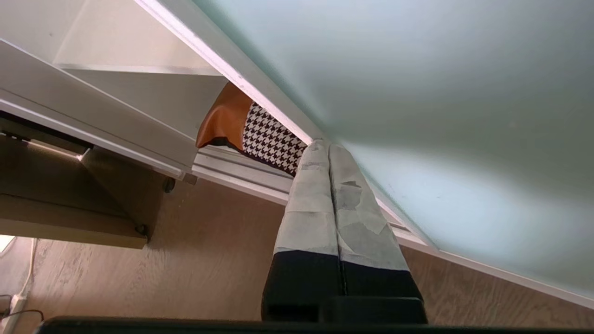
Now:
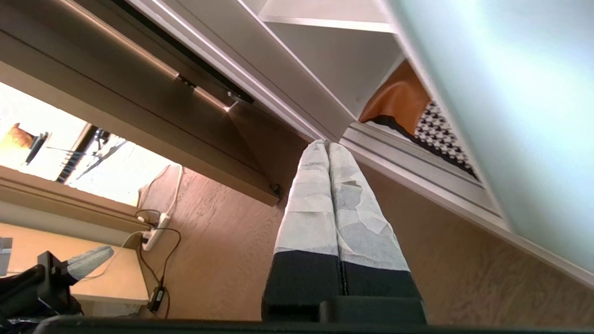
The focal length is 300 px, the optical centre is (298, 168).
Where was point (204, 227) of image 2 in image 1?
[72, 293]
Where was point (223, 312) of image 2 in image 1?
out of view
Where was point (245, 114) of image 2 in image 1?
[101, 159]
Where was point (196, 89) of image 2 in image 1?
[30, 142]
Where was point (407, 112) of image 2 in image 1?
[232, 131]
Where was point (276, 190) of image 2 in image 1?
[142, 232]
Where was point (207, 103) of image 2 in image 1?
[51, 156]
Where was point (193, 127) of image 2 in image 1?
[21, 188]
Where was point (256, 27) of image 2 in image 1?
[59, 74]
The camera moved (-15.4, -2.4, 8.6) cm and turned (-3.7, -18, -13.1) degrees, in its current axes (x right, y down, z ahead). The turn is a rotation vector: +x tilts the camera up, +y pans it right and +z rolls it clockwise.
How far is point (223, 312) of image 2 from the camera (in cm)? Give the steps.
Match in image 1: out of view, so can't triangulate
Depth ≈ 112.7 cm
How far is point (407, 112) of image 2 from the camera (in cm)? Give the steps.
Match in image 1: (232, 131)
Lens distortion: small
Corrected for the turn = (232, 131) rotated by (3.7, 18, 13.1) degrees = (339, 109)
Disparity in x = 339 - 407 = -68 px
Pixels from centre = 339 - 298 = 41 px
Depth = (focal length · move right - pixels from centre · move ahead) / disparity = (300 · (-15.4) - 41 · 8.6) / (-68) = (-4620 - 352.6) / (-68) = -4972.6 / (-68) = 73.1 cm
